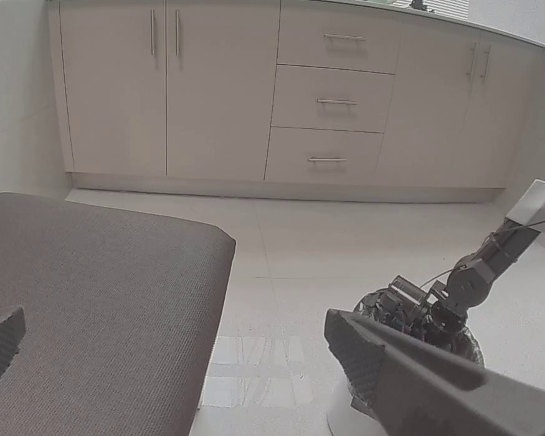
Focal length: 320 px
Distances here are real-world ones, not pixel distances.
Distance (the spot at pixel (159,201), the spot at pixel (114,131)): 33.7 cm
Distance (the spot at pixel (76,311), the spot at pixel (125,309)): 4.2 cm
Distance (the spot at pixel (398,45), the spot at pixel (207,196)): 92.6 cm
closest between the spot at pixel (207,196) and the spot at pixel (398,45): the spot at pixel (398,45)
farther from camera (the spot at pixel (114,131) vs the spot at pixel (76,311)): the spot at pixel (114,131)
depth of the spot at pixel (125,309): 25.8 cm
